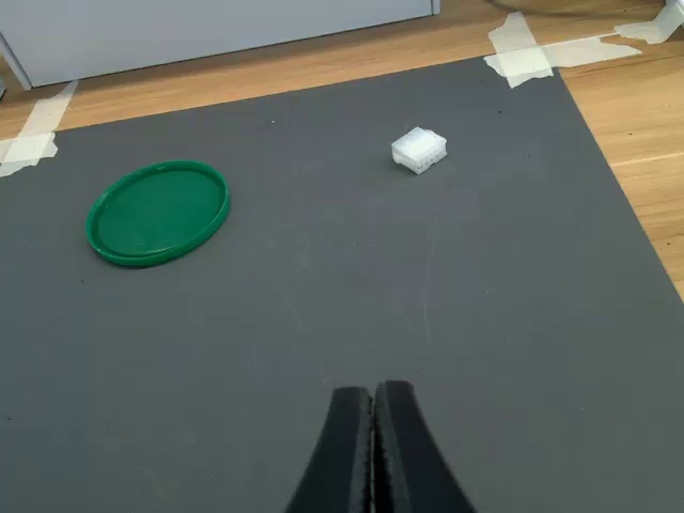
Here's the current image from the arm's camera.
Question: is the spot at column 33, row 71 behind the green lid at column 159, row 211 depth-wise
Reply YES or NO.
Answer: YES

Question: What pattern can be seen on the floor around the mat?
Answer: Wood grain

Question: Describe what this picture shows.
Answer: A round green lid and a small white plastic block lie on a dark grey mat taped to a wooden surface, with black gripper fingers at the bottom edge.

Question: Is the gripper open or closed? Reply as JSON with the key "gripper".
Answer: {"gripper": "closed"}

Question: Which has the lower depth value, the white terminal at column 420, row 149 or the dark mat at column 321, row 310?
Answer: dark mat

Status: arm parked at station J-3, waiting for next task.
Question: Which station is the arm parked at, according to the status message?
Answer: Station J-3

